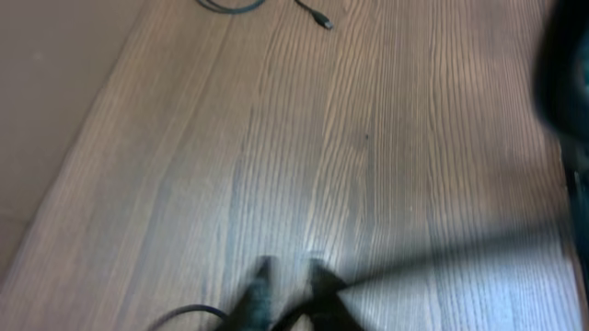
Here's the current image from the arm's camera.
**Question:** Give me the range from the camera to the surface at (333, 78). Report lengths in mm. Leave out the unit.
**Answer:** 507

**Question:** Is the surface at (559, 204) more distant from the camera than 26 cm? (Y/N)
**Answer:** Y

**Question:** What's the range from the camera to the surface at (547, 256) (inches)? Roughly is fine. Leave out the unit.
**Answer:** 16

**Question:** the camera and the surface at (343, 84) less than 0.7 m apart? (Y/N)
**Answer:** Y

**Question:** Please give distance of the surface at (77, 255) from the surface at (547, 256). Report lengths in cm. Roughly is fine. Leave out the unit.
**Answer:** 63

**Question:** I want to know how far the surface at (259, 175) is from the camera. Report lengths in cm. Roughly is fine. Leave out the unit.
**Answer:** 44

